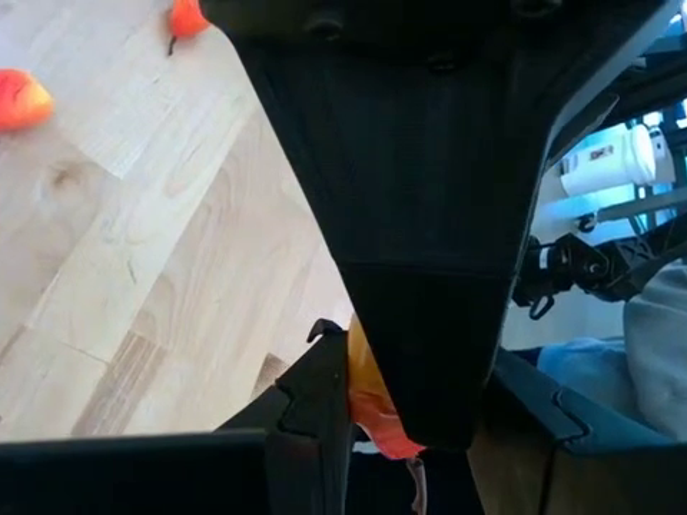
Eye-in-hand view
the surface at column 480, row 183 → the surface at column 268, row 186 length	31.5 centimeters
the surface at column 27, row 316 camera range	23.4 centimeters
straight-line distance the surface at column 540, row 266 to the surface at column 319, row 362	59.9 centimeters
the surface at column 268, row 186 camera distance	36.5 centimeters
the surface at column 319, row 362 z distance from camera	8.5 centimeters
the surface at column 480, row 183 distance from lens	6.3 centimeters
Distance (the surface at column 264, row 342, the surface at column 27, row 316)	14.4 centimeters
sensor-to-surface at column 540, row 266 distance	61.9 centimeters
